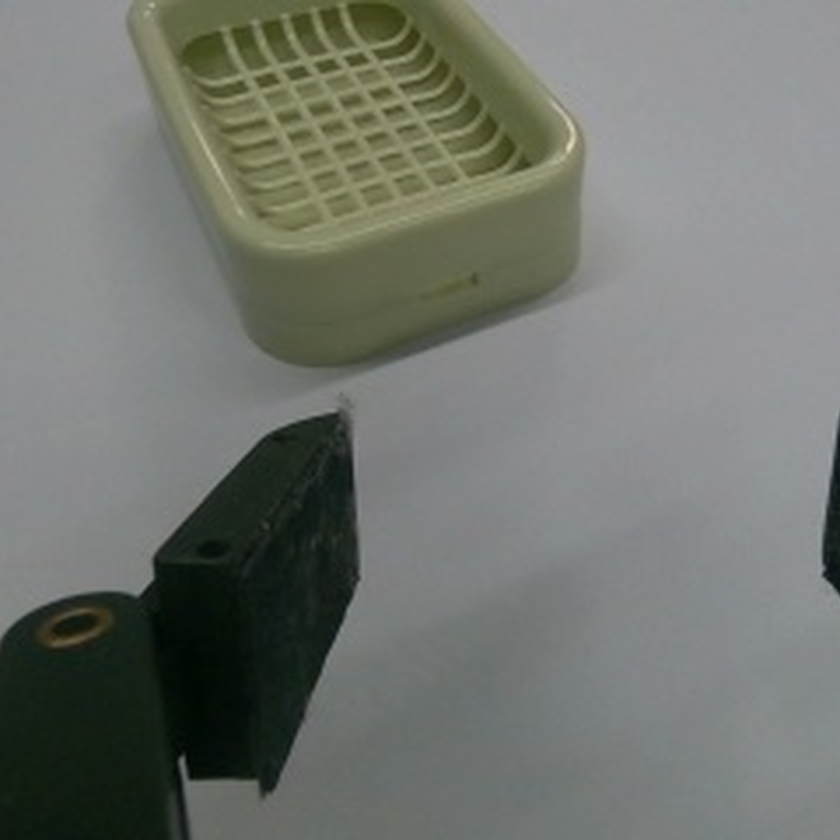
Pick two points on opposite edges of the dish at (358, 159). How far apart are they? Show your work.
True span ~ 8.5 cm
Edges: (198, 198), (538, 78)
Span in pixels = sqrt((538 - 198)**2 + (198 - 78)**2) = 361 px
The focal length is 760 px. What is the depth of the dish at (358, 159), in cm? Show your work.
Depth = focal length * true span / span in pixels = 760 * 8.5 / 361 = 17.9 cm
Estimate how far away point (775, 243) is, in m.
0.202
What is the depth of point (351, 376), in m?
0.170
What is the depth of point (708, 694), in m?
0.132
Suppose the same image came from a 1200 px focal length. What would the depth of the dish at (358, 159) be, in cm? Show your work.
Depth = focal length * true span / span in pixels = 1200 * 8.5 / 361 = 28.3 cm
